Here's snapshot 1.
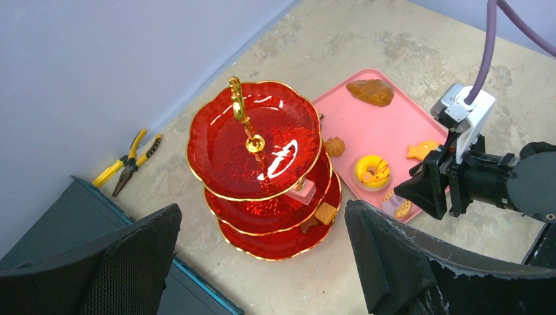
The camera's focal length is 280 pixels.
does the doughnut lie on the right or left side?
Right
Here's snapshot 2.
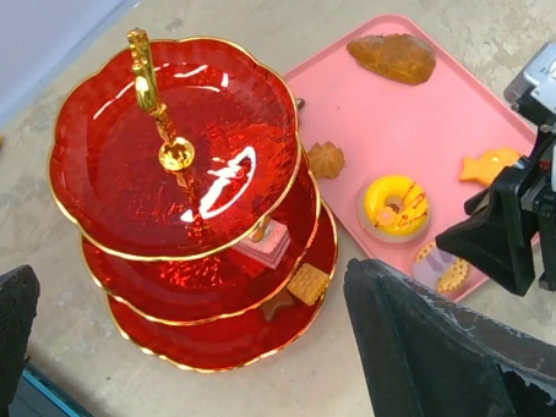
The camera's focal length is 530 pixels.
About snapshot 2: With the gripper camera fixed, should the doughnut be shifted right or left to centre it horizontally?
Left
